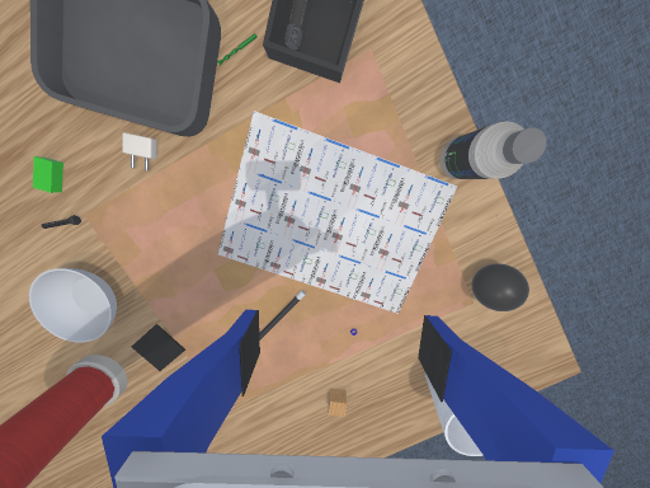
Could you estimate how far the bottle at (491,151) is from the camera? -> 248 mm.
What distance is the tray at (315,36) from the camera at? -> 308 mm.
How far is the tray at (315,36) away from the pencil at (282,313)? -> 378 mm.
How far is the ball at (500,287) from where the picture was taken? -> 323 mm.
